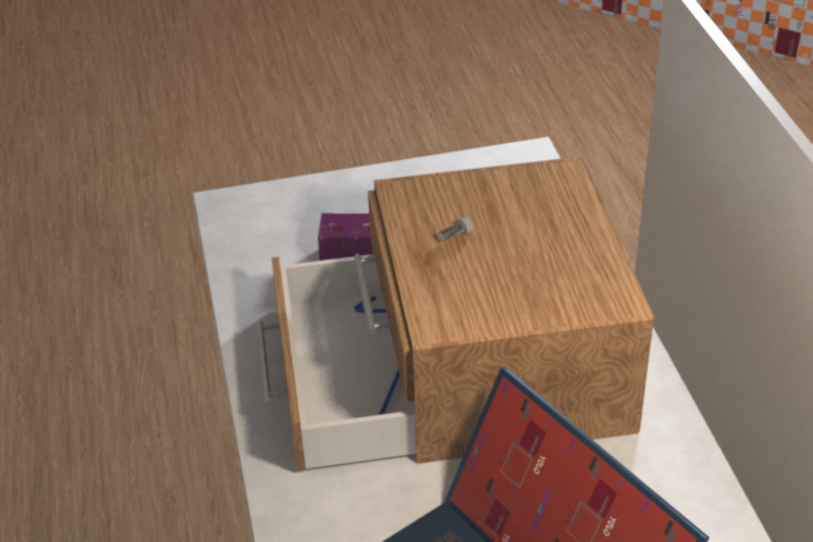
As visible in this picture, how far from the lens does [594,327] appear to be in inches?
68.64

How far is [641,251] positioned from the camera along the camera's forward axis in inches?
105.93

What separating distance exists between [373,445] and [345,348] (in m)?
0.230

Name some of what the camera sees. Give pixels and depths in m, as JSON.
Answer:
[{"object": "bolt", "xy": [456, 229], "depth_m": 1.881}]

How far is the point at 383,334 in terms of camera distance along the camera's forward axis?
205.3 cm

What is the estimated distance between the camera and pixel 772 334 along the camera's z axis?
6.986ft

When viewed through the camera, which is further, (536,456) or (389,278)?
(389,278)

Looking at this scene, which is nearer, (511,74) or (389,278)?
(389,278)

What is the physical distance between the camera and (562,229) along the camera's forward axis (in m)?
1.901

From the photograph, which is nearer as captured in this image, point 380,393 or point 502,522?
point 502,522

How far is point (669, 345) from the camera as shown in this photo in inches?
103.16

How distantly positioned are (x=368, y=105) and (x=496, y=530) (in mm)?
2383

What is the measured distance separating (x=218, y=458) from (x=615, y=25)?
211.4cm

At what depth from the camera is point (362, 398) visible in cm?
194.9

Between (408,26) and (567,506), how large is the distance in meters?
2.875

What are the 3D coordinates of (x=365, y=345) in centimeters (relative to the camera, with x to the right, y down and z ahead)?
(-6.3, 11.4, 203.5)

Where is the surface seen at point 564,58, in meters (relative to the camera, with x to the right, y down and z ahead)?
(0.491, -0.659, 4.115)

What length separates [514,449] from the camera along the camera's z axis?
169.8 centimetres
